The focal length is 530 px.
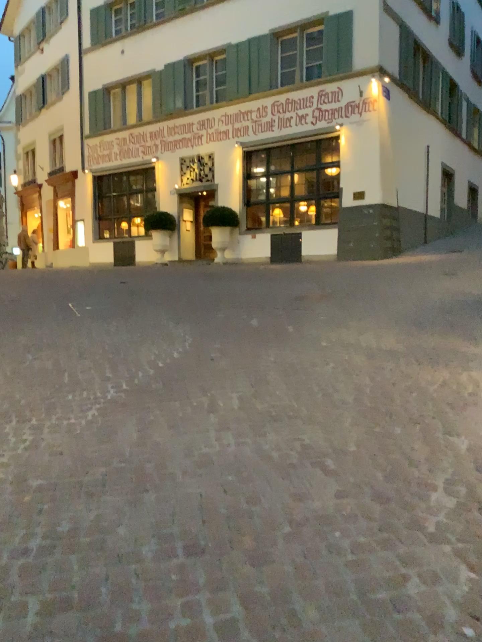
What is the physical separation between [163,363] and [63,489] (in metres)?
2.09

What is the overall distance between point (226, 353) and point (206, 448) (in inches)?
76.8

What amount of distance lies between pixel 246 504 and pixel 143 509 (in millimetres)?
456

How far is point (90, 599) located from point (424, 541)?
1.27m

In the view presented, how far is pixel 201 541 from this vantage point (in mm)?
2107

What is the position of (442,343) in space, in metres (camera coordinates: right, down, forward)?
(1.85, 0.27, 4.88)

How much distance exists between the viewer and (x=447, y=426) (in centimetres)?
315

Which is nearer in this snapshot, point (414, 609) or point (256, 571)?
point (414, 609)

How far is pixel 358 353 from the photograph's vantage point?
185 inches

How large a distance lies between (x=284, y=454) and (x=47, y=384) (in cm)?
212

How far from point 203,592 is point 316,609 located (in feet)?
1.26

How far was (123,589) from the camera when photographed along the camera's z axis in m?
1.84

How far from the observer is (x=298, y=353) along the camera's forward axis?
188 inches

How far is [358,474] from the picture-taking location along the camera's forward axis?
2.62 metres

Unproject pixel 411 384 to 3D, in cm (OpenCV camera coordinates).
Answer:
(126, 51, 389)

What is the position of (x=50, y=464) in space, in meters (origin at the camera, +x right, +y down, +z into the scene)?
(-1.00, 0.79, 2.80)

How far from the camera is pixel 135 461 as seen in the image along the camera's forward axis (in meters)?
2.81

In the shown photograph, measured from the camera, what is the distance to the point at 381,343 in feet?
16.2

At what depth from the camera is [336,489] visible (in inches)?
98.1
